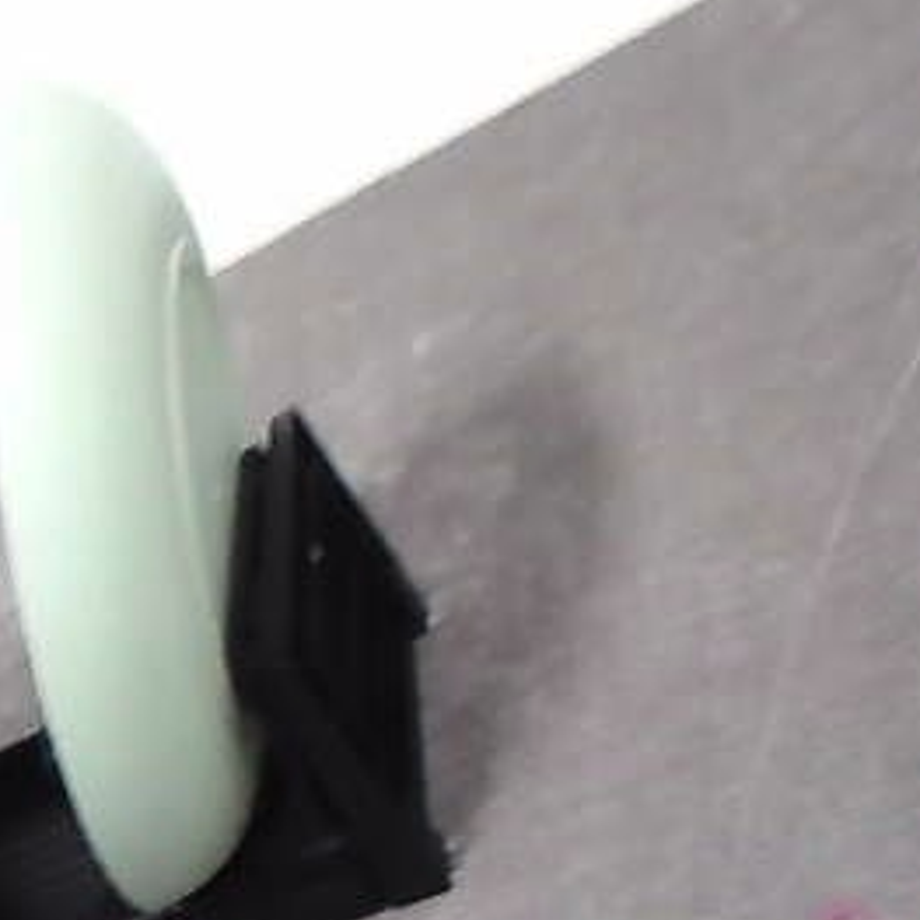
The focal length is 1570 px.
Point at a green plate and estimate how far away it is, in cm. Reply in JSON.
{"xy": [131, 487], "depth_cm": 30.3}
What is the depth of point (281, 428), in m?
0.418
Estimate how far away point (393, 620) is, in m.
0.447
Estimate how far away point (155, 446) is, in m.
0.309
